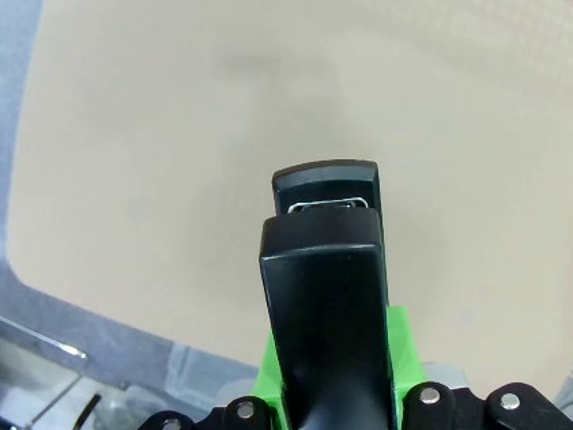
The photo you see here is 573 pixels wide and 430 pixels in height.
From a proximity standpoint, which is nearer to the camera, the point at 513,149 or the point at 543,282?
the point at 513,149

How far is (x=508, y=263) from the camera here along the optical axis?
1.366ft

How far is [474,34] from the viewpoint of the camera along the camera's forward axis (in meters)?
0.365

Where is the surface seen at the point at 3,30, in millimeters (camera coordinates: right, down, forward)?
(-898, -573, 1303)

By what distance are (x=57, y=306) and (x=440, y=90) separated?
153.1 centimetres

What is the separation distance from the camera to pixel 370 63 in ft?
1.248

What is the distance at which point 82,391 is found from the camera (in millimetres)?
1625

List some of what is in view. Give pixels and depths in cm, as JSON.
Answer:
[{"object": "bare bench", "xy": [276, 142], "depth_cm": 40.6}]

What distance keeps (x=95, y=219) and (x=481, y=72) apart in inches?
14.40

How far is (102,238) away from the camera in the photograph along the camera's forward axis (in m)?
0.445

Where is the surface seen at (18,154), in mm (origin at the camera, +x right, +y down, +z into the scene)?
(-260, -57, 428)

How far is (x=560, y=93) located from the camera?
0.370 m

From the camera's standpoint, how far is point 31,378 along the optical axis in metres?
1.629

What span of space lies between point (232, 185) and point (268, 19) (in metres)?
0.142

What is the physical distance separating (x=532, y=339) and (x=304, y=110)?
31.2 centimetres

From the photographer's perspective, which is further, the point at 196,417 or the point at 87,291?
the point at 196,417

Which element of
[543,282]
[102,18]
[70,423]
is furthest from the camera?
[70,423]

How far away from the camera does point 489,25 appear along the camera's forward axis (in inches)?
14.23
